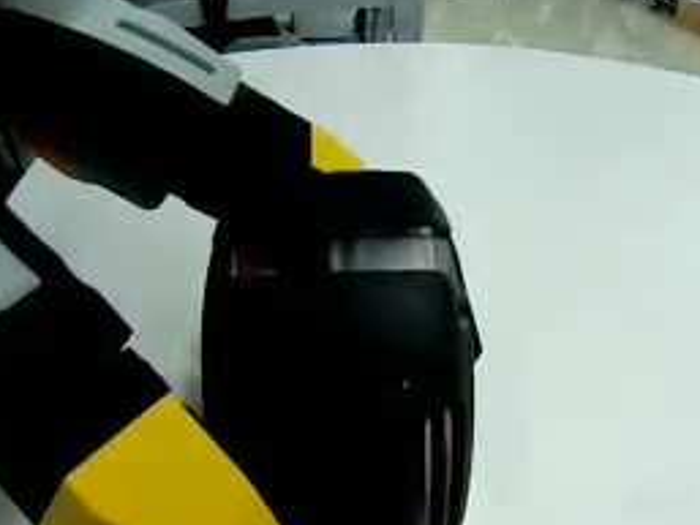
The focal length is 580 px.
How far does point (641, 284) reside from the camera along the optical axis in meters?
0.211

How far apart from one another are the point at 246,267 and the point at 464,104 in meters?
0.284

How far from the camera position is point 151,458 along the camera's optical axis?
6.5 centimetres

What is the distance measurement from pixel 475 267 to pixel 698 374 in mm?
92

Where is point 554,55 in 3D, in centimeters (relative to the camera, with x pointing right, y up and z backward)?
(16.3, 17.6, -43.4)

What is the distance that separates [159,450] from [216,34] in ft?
3.022

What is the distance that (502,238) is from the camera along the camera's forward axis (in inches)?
9.11

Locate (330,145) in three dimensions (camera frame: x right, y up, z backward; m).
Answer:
(-0.005, 0.030, -0.144)

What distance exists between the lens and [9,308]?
0.065 m

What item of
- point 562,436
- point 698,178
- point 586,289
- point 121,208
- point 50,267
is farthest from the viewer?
point 698,178

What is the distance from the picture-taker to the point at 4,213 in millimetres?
72

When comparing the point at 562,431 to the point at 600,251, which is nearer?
the point at 562,431

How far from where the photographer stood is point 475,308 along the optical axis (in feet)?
0.649

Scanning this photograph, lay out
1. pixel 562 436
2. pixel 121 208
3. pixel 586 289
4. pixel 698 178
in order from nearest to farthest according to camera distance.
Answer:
pixel 562 436, pixel 586 289, pixel 121 208, pixel 698 178

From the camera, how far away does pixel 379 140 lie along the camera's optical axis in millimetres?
299

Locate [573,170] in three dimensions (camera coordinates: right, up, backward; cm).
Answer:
(11.3, 5.1, -28.0)

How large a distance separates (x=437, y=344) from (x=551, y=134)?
0.879ft

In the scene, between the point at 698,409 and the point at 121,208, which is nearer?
the point at 698,409

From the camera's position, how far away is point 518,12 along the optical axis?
3.436m

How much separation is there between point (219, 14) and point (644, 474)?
89.4 centimetres

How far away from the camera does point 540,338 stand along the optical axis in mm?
187

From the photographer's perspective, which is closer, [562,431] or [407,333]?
[407,333]

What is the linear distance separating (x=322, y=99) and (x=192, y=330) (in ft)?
0.654
